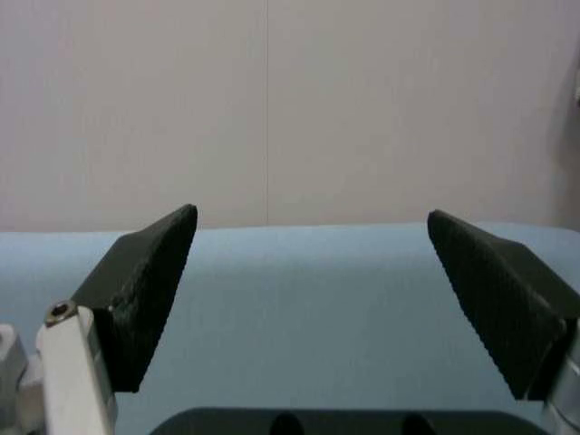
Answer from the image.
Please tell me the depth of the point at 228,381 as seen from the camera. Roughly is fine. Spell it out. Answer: Fifty-one centimetres
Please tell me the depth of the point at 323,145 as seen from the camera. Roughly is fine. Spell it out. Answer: Sixty-one centimetres
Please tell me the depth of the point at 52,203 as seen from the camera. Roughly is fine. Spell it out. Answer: Fifty-eight centimetres
